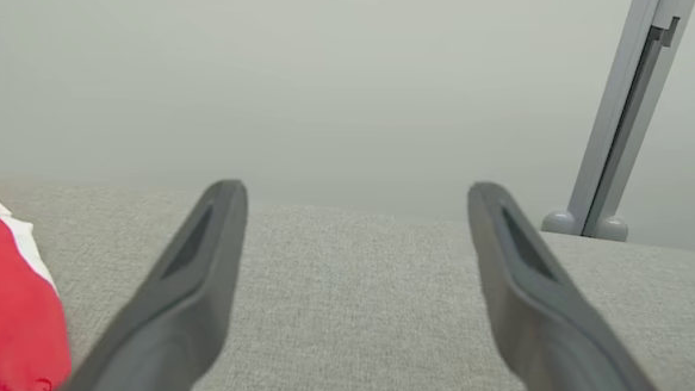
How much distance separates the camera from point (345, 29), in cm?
66.6 centimetres

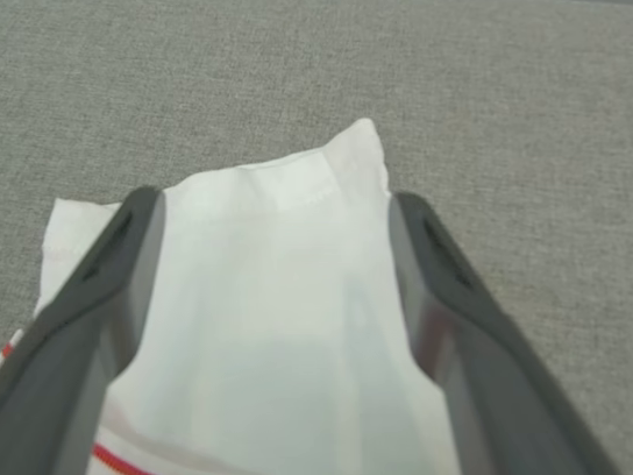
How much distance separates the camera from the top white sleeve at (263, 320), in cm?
17.7 centimetres

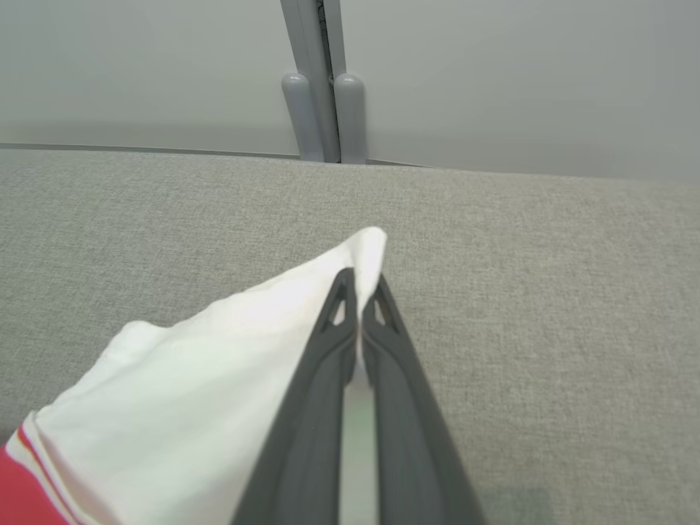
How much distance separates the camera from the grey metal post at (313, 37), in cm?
41.4 centimetres

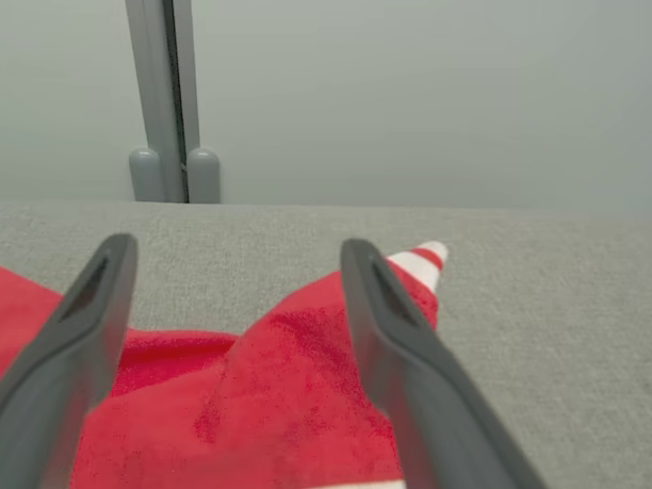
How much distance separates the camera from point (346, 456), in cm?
16.7 centimetres

